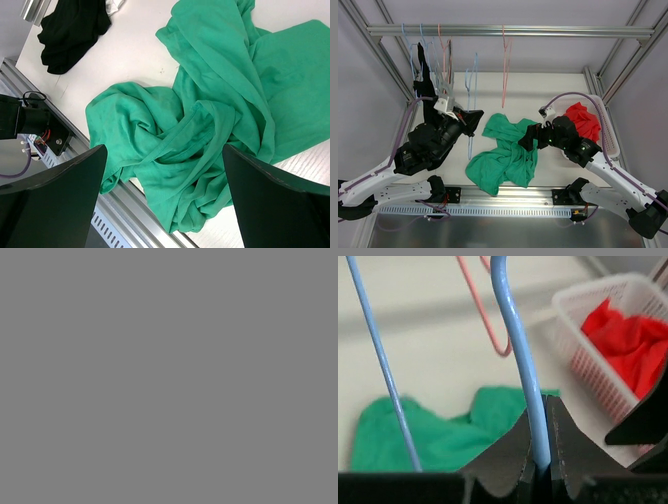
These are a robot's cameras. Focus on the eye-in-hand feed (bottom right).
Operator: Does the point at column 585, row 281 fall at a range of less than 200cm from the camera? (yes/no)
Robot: yes
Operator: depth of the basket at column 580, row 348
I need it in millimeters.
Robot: about 617mm
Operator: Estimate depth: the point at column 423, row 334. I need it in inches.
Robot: about 25.6in
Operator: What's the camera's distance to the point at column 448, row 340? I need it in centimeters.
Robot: about 65.6cm
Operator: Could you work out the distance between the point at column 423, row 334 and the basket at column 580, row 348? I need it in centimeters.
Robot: about 25.4cm
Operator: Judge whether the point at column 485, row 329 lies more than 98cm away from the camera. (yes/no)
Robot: no
